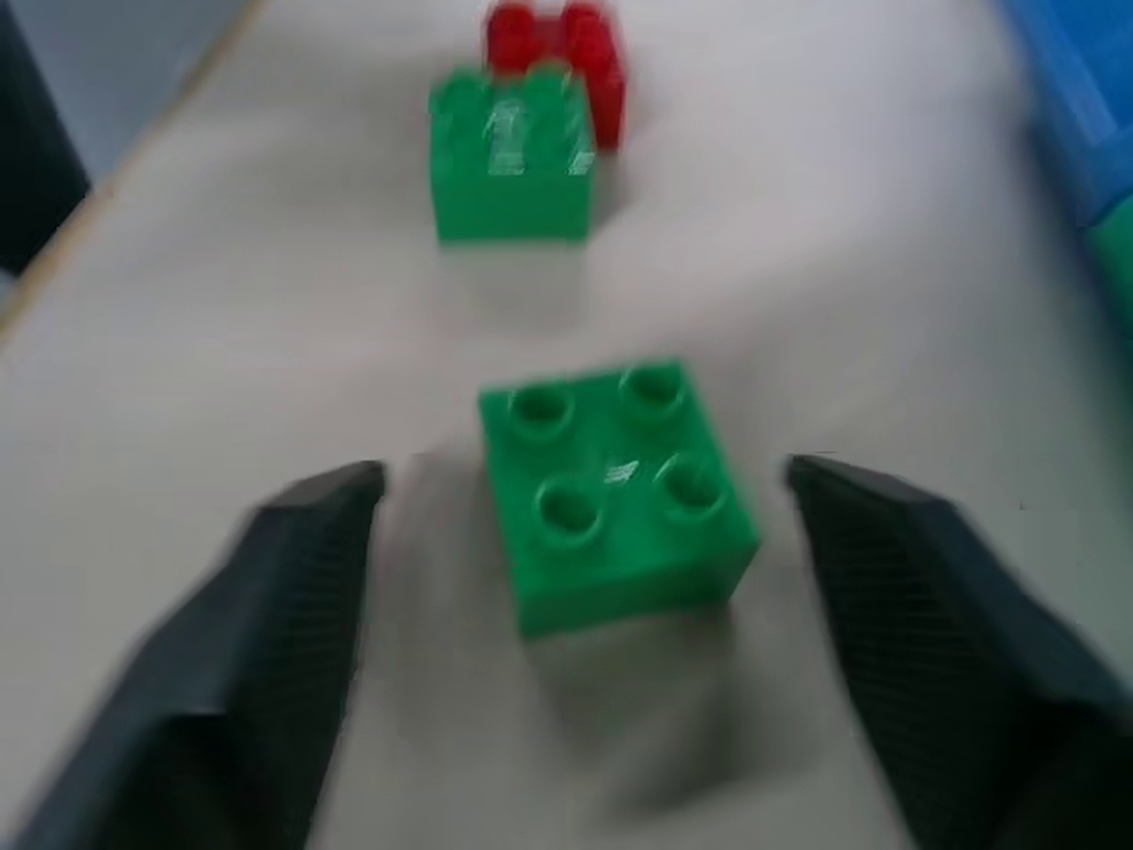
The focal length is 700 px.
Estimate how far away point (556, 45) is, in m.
0.162
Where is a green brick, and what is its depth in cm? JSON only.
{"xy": [620, 503], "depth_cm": 9.1}
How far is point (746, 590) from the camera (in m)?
0.103
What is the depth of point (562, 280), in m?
0.146
